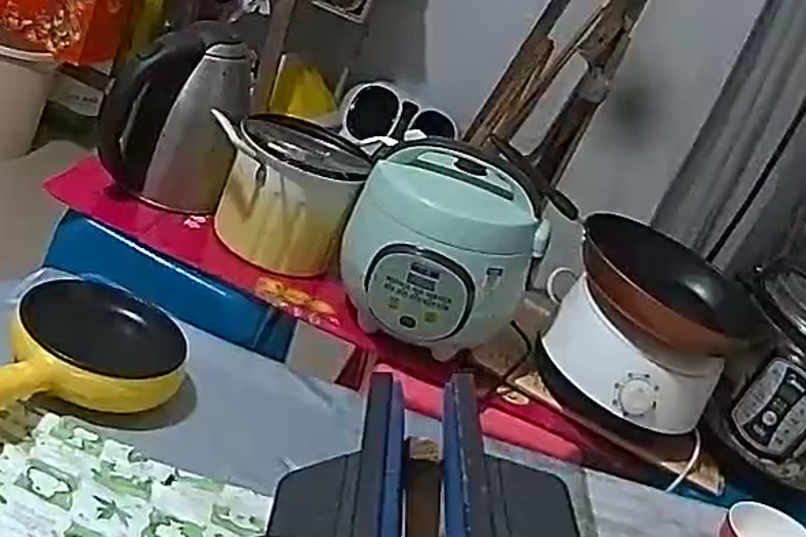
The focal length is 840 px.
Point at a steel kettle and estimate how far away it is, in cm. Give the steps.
Pixel: (161, 149)
Edge pixels: (147, 202), (200, 24)
Size in pixels = sqrt((200 - 147)^2 + (202 - 24)^2) = 186 px
True size: about 22.9 cm
Distance = focal length * true size / size in pixels = 840 * 22.9 / 186 = 103.4 cm
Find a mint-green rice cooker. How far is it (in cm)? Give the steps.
Pixel: (442, 240)
Edge pixels: (396, 337), (483, 158)
Size in pixels = sqrt((483 - 396)^2 + (337 - 158)^2) = 199 px
True size: about 22.3 cm
Distance = focal length * true size / size in pixels = 840 * 22.3 / 199 = 94.1 cm
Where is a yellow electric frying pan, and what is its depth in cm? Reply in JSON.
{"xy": [93, 345], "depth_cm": 63.7}
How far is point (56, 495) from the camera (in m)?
0.502
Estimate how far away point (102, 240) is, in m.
0.925
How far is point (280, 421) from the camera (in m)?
0.731
